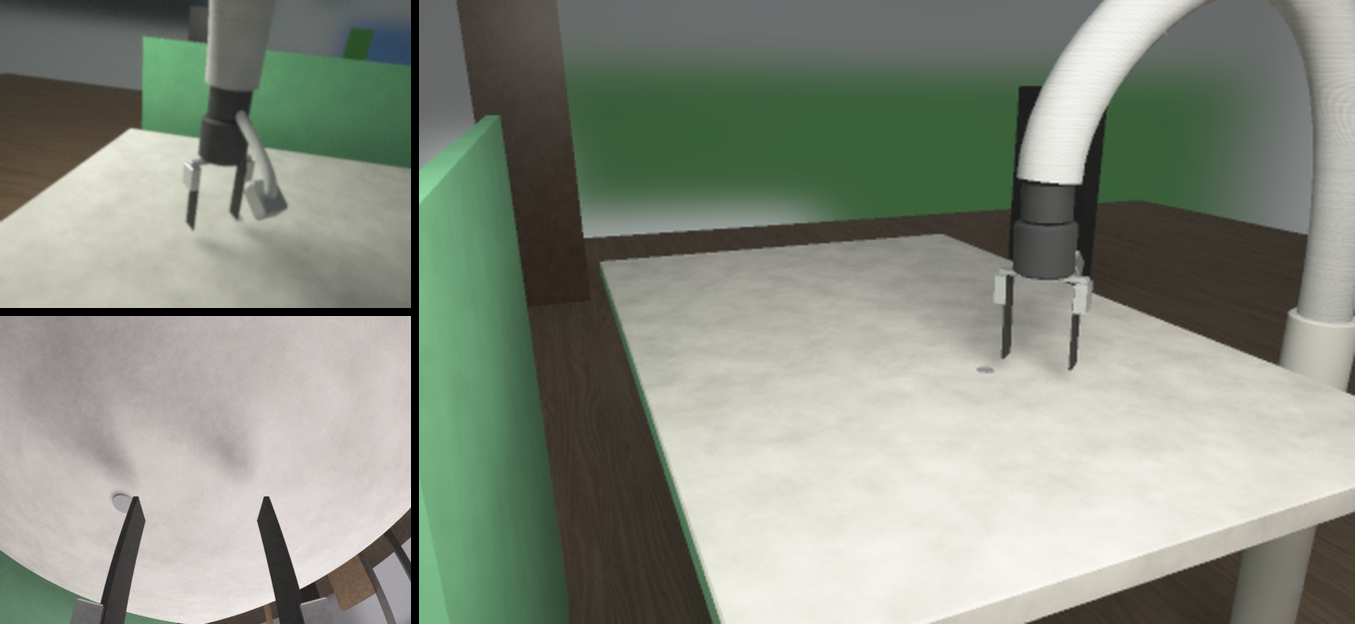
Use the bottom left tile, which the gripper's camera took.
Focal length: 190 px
Answer this for the image: the coin near column 122, row 502 closer to the camera than pixel column 101, row 427? Answer: No
please estimate depth for pixel column 395, row 459
In centimetres, please. Round it. Spell it out. Answer: Thirteen centimetres
Which of pixel column 3, row 405 and pixel column 310, row 535 is at the front, depth-wise? Answer: Pixel column 3, row 405
How far is pixel column 271, row 377 from me, looking through this camera, in centimetres? Round it. Spell it out. Answer: Nine centimetres
Depth estimate for pixel column 242, row 501, please. In centimetres, please. Round it. Spell it out. Answer: Fourteen centimetres
Say how far the coin near column 122, row 502 is from pixel column 271, row 377. In centimetres, please. Round it. Spell it out. Answer: Thirteen centimetres
depth of pixel column 33, row 433
In centimetres, please. Round it. Spell it out. Answer: Ten centimetres
